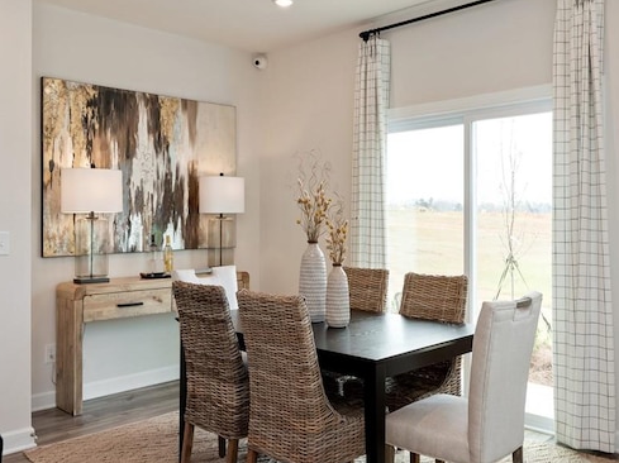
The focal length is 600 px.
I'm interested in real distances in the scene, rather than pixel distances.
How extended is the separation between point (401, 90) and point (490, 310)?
2.63 meters

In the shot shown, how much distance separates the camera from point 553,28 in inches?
141

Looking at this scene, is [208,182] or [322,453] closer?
[322,453]

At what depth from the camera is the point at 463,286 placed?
3160mm

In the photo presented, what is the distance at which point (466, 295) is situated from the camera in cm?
313

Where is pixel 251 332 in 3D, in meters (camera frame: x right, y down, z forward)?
(-0.24, 0.42, 2.47)

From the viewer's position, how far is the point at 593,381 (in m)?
3.34

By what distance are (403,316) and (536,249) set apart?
1108 millimetres

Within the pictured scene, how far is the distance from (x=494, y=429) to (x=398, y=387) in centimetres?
83

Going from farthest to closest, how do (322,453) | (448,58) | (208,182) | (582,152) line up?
(208,182), (448,58), (582,152), (322,453)

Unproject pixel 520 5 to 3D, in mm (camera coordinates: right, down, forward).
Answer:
(1340, -1432, 3756)

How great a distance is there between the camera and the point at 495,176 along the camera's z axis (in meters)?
3.99

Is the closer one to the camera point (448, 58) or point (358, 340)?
point (358, 340)

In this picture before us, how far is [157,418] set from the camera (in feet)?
13.1

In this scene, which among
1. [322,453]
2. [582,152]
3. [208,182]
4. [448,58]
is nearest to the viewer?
[322,453]

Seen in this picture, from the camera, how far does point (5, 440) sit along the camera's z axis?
3.43 meters

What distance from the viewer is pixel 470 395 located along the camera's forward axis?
2.28 m

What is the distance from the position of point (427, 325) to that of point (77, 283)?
99.1 inches

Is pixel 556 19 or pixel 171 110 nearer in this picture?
pixel 556 19

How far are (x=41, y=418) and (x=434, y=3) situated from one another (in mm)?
3919

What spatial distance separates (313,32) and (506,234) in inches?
90.6

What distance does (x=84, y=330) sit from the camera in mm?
4403

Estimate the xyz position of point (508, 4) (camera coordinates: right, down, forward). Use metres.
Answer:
(1.28, -1.46, 3.82)
